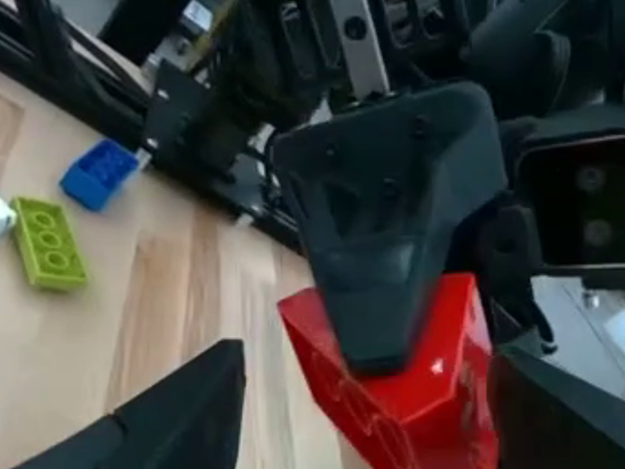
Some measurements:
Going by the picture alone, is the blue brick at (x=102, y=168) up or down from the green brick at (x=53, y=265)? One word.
up
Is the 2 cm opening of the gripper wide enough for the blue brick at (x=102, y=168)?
No
